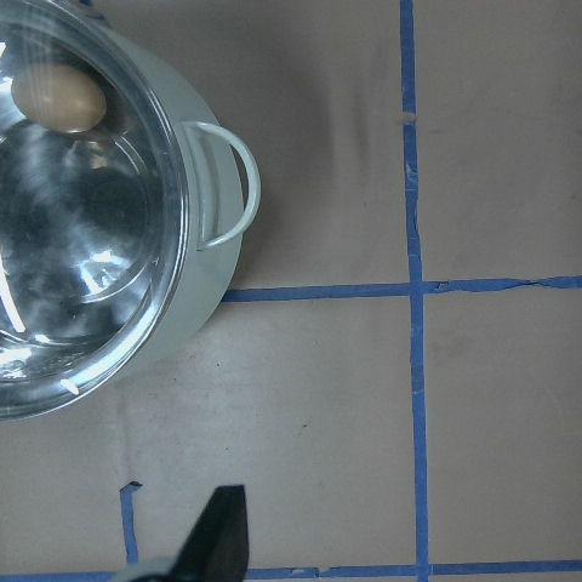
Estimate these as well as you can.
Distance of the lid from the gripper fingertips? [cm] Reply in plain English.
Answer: The separation between the fingertips and the lid measures 34.4cm.
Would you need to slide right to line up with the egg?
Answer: no
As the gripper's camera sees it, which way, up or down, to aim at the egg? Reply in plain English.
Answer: Per the wrist feed, pointing the jaws at the egg needs a move up.
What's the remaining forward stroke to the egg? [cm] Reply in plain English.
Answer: Moving straight along its axis, the tool tip reaches the level of the egg after 21.9cm.
